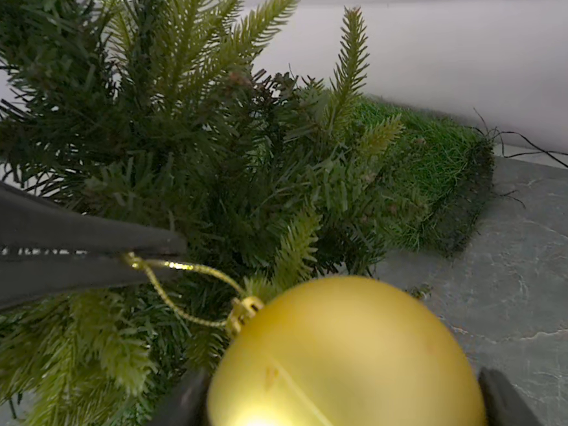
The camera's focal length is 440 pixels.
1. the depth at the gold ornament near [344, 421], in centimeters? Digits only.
7.4
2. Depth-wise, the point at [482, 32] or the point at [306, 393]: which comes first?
point at [306, 393]
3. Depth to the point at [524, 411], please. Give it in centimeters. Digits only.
8.0
